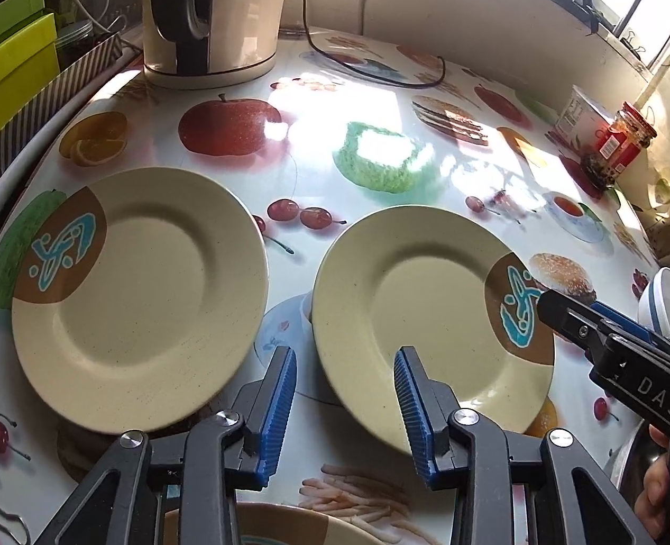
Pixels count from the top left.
Query: I need the actual distance from point (497,372) to point (247,530), not the on-screen one. In mm, please.
Result: about 149 mm
Query: Check: point (498,106) nearer than 600 mm to camera?
Result: yes
Query: What's the as-the-crow-flies distance from point (286,15) to point (138,479) in mm?
Result: about 551 mm
Query: Which is closer: point (395,141), point (286,15)?
Result: point (395,141)
Query: Could you estimate how far point (138,479) is from the camera in mm?
Result: about 49 mm
Query: What's the distance from my viewpoint to point (247,530) in mm?
Result: about 99 mm
Query: Report the depth value at point (497,372). In mm, please.
Result: about 158 mm
Query: Estimate the camera's range to point (483,373). In mm, please.
Result: about 157 mm
